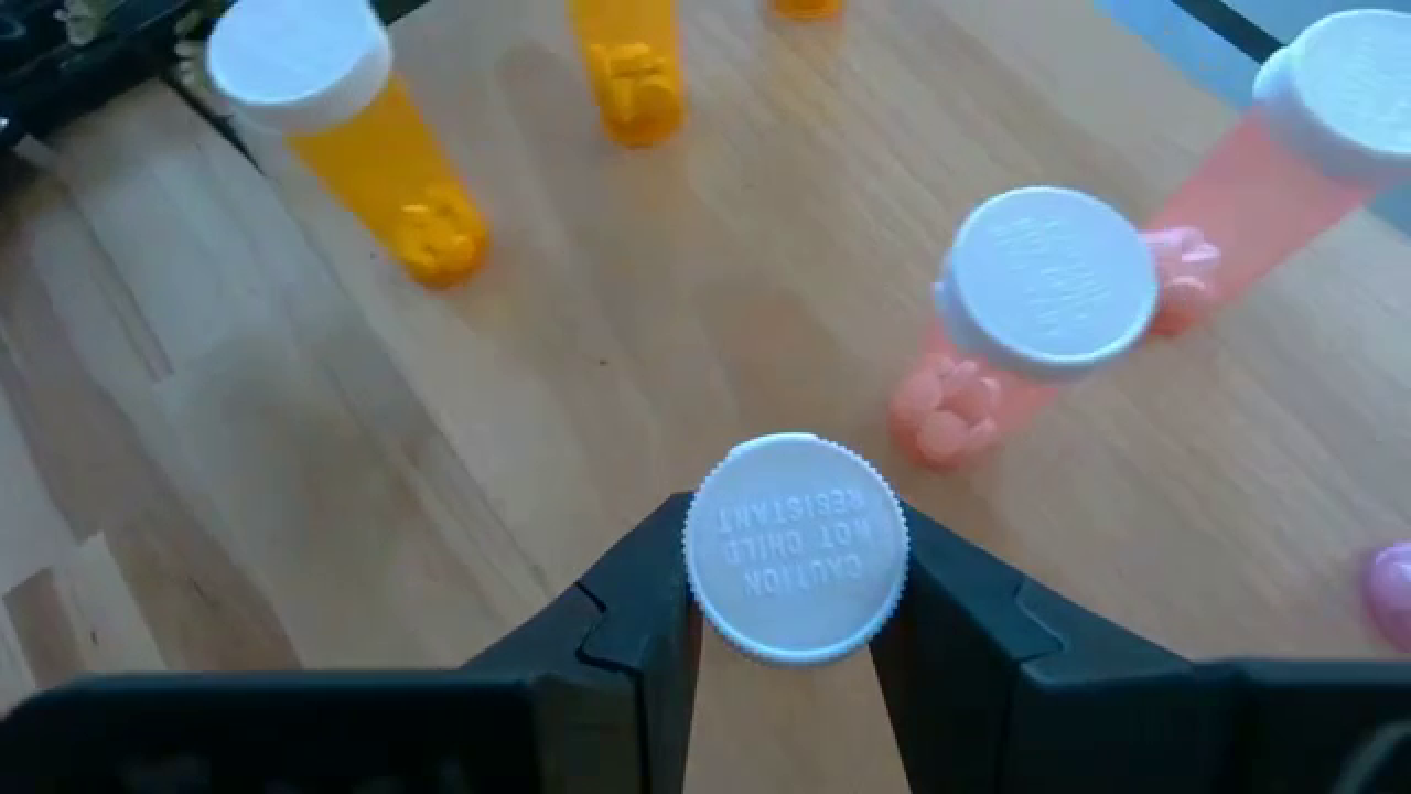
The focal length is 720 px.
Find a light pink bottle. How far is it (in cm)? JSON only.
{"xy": [796, 548], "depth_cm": 8.1}
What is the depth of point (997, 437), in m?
0.147
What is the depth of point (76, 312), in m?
0.338
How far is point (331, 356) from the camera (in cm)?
32.5
